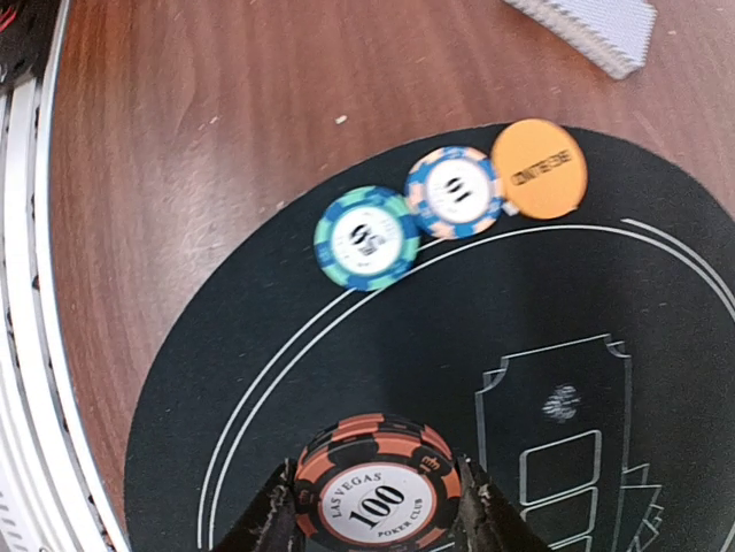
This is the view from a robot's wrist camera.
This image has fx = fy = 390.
Along the camera's viewing axis, point (291, 376) is 16.1 cm out.
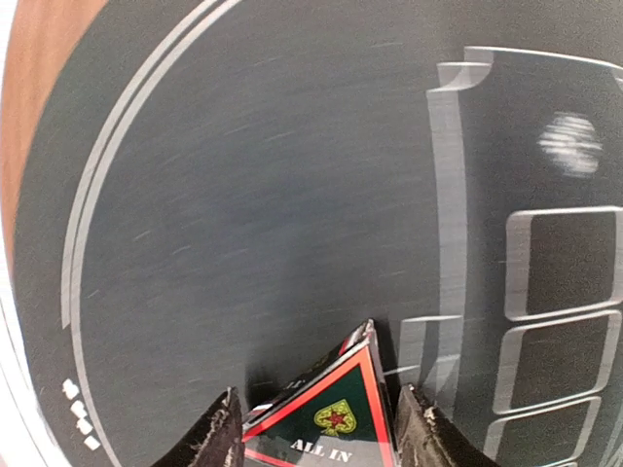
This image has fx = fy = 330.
Along the camera's viewing axis, point (577, 154) is 7.7 cm out.
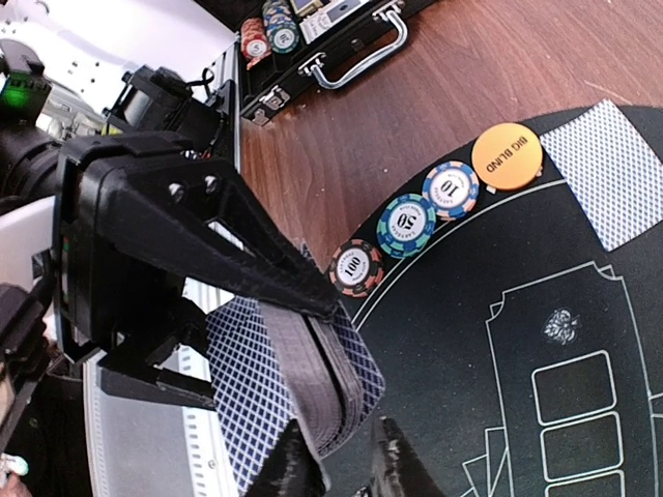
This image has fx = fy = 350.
Along the camera's viewing axis, point (558, 240) is 17.8 cm out.
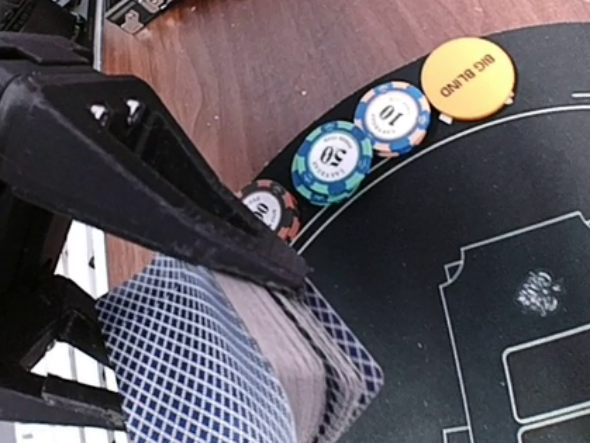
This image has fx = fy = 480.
Along the camera's viewing axis, point (173, 211) is 9.9 cm out.
